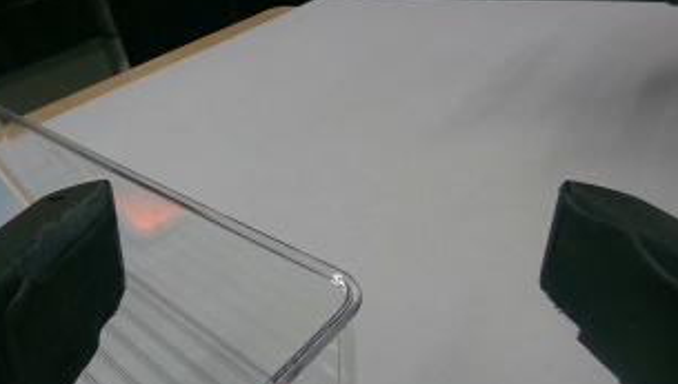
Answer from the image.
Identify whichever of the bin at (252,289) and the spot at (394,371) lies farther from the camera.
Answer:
The bin at (252,289).
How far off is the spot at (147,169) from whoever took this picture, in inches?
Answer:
12.8 in.
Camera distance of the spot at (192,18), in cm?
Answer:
241.2 cm.
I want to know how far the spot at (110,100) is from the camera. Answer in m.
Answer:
0.440 m.
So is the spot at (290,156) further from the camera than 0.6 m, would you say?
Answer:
No.
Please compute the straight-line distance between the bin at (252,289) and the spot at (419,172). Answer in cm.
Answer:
12.9 cm.
